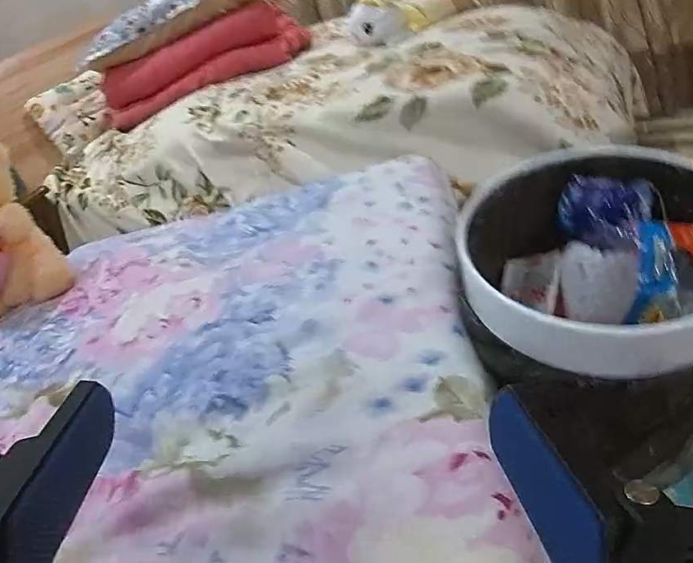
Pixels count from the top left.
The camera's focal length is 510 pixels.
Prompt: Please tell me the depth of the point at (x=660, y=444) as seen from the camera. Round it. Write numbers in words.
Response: Twenty-three centimetres

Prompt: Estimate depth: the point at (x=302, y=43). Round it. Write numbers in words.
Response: One hundred forty-two centimetres

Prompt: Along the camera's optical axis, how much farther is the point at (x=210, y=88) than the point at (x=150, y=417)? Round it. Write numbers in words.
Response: Eighty-nine centimetres

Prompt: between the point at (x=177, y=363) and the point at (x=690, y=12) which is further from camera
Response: The point at (x=690, y=12)

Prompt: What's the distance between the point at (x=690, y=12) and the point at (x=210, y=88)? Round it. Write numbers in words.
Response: One hundred sixty-one centimetres

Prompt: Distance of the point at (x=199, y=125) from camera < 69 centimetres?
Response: No

